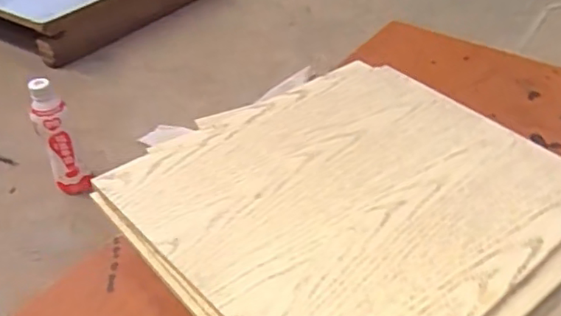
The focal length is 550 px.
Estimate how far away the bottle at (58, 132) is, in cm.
92.1
